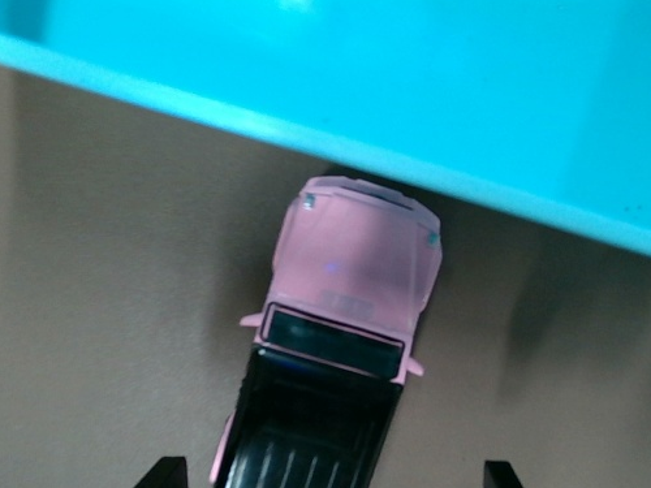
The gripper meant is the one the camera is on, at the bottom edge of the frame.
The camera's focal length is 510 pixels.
Do we move right or left to line up with the turquoise bin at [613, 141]?
Answer: Right.
Along the gripper's pointing direction, would the turquoise bin lie beyond a 30 mm advance? (Y/N)
Answer: N.
In the picture from the camera on the wrist, what's the up/down difference between the turquoise bin and the gripper's direction line? Answer in millimeters. No need to be exact.
Answer: Up 107 mm.
